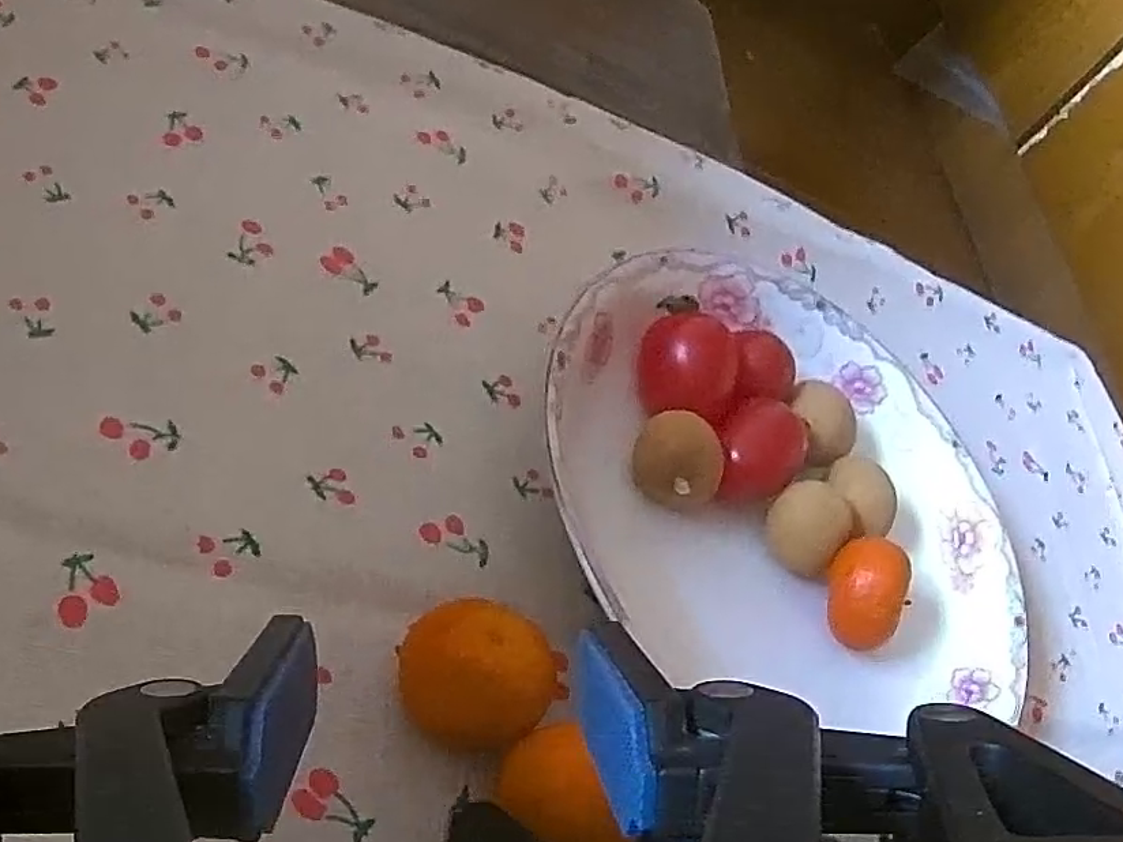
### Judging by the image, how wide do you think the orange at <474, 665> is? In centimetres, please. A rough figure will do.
About 3 cm.

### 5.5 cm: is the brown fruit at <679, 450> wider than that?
no

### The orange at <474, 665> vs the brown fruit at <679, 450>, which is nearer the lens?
Closer: the orange

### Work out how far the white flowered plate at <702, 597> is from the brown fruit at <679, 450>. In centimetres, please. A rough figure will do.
About 4 cm apart.

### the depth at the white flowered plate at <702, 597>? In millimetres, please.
That's 270 mm.

